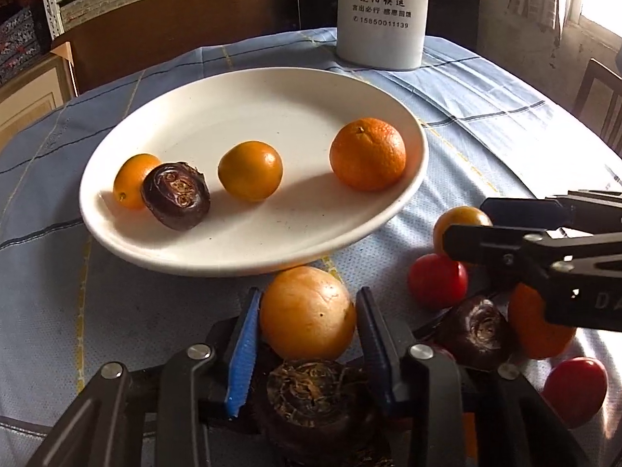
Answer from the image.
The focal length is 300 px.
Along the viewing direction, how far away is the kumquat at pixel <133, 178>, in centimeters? 16.2 cm.
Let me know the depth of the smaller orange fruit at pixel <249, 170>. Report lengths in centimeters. 16.1 cm.
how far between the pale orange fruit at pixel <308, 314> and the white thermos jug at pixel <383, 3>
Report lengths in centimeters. 39.8 cm.
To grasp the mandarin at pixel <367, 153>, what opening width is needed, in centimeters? 4.7 cm.
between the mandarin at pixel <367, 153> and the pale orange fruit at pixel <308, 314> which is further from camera The mandarin.
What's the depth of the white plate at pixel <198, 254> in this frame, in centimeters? 15.2 cm.
